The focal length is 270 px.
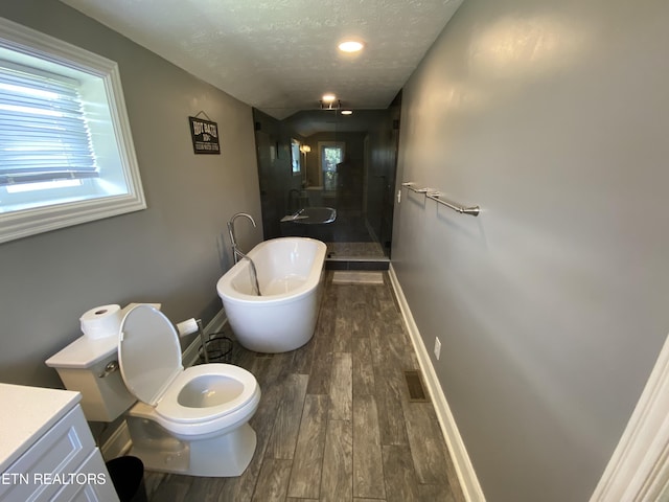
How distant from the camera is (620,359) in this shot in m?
0.58

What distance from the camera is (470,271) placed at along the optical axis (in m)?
1.28

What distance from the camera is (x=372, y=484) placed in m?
1.35

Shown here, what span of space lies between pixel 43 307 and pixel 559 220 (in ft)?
6.32

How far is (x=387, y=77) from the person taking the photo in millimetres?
2645

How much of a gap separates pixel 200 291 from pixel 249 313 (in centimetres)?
59

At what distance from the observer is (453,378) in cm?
152

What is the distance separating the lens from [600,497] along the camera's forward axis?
60 centimetres

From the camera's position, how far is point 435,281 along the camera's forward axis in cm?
184

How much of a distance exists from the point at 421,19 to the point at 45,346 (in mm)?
2461

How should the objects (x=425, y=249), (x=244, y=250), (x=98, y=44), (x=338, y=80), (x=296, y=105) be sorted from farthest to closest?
(x=296, y=105)
(x=244, y=250)
(x=338, y=80)
(x=425, y=249)
(x=98, y=44)

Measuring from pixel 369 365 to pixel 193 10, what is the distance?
2442mm

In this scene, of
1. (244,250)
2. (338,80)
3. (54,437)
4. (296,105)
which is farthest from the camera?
(296,105)

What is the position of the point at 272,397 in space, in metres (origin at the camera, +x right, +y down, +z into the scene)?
(-0.42, 0.99, 1.86)

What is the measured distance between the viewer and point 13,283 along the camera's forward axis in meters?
1.06

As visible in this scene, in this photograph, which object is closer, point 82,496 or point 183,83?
point 82,496

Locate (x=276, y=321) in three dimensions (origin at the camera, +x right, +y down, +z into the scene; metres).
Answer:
(-0.44, 0.54, 2.10)

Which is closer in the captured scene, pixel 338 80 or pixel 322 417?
pixel 322 417

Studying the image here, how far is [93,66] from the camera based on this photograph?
135 cm

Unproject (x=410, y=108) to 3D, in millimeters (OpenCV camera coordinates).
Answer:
(737, -1388, 2670)

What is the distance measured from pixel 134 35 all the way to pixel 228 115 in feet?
4.27

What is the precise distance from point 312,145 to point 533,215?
3.97 metres

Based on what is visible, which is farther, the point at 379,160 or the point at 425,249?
the point at 379,160
